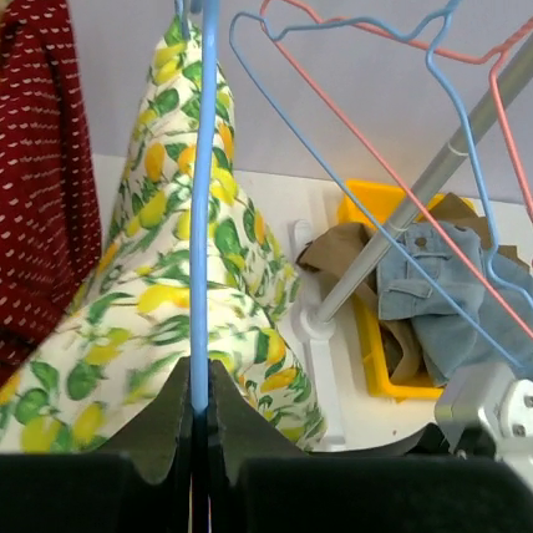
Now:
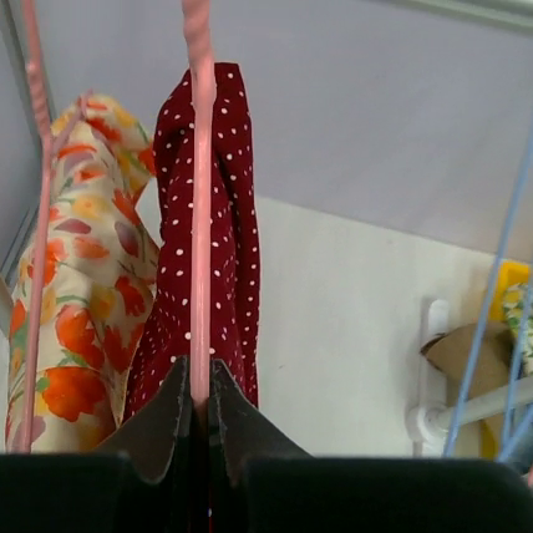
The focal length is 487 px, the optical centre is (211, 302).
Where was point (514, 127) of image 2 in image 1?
[323, 51]
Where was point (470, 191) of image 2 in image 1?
[304, 119]
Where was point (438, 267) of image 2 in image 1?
[295, 195]
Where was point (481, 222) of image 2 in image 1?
[320, 149]
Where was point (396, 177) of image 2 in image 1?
[240, 116]
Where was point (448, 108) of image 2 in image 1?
[268, 41]
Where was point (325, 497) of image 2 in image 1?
on the gripper
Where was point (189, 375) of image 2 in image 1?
on the gripper
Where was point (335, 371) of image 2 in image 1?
hidden
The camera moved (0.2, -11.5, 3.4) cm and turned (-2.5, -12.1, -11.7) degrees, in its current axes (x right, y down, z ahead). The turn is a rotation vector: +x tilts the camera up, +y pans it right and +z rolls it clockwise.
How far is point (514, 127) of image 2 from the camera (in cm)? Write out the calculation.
Match in image 1: (323, 51)
Lens distortion: too large to triangulate
Estimated depth ≈ 55.6 cm
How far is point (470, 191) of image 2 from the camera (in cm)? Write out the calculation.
Match in image 1: (304, 119)
Lens distortion: small
With the camera's turn undone = (304, 119) rotated by (2.5, 12.1, 11.7) degrees = (461, 116)
Parallax in y = 116 - 191 = -75 px
Pixels from centre = 116 - 302 = -186 px
Depth = (focal length · move down - pixels from centre · move ahead) / parallax = (487 · (-11.5) - (-186) · 3.4) / (-75) = (-5600.5 - (-632.4)) / (-75) = -4968.1 / (-75) = 66.2 cm
